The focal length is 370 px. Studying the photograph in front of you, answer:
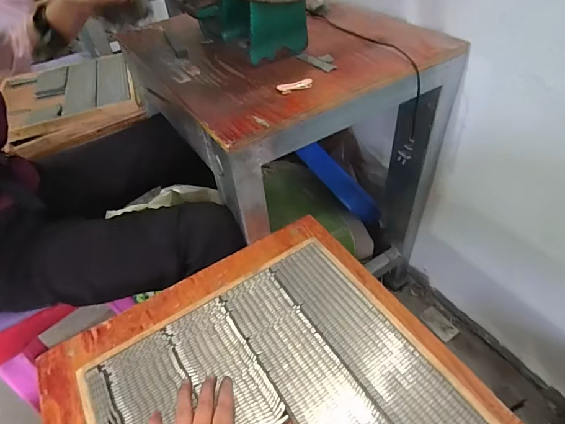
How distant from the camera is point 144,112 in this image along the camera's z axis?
101.3cm

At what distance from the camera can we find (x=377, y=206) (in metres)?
1.037

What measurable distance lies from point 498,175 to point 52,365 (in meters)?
0.872

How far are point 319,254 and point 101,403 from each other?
1.199ft

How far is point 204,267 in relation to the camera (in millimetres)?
643

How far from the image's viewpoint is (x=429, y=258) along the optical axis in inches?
42.45

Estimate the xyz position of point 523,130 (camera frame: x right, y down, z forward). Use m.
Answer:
(0.452, -0.153, 0.696)

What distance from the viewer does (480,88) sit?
724mm

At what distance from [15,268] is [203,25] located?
60.1 centimetres

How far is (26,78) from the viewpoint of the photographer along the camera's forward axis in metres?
1.190

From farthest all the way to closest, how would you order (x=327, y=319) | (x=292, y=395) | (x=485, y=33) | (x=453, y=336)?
(x=453, y=336)
(x=485, y=33)
(x=327, y=319)
(x=292, y=395)

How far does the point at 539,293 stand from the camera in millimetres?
815

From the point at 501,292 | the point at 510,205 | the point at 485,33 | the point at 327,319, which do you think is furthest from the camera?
the point at 501,292

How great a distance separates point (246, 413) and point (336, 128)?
0.443 meters

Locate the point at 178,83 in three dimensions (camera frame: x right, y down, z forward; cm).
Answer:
(-18.8, -23.1, 65.5)

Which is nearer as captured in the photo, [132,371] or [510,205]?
[132,371]

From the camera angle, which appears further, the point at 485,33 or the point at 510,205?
the point at 510,205

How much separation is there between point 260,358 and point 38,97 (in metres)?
1.062

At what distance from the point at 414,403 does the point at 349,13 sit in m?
0.777

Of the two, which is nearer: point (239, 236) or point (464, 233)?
point (239, 236)

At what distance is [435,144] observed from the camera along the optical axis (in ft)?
2.715

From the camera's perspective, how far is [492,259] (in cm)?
89.7

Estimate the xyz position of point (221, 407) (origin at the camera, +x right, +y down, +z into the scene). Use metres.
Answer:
(-0.065, 0.209, 0.390)
